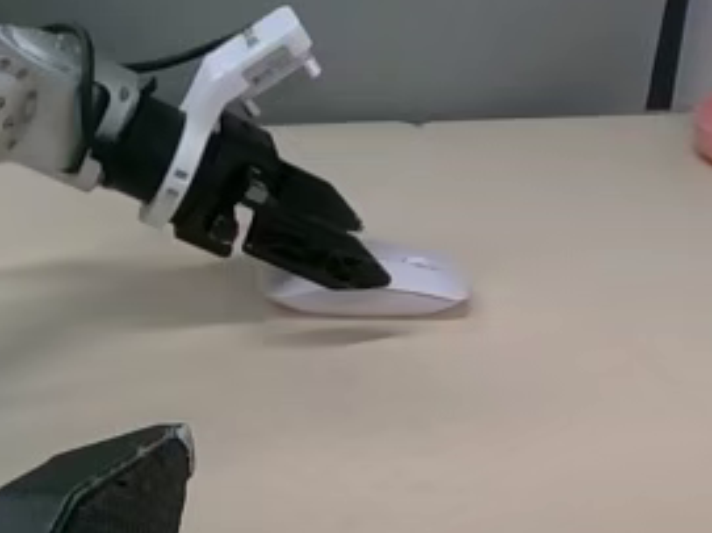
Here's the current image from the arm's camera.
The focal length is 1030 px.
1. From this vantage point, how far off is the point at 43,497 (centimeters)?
About 7.8 centimeters.
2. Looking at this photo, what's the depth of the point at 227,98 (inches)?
About 19.1 inches.
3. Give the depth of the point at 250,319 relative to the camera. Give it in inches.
About 21.0 inches.
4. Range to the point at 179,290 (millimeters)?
About 555 millimeters.
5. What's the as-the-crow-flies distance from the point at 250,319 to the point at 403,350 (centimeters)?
About 8.0 centimeters.
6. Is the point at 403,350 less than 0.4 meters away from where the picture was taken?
No.
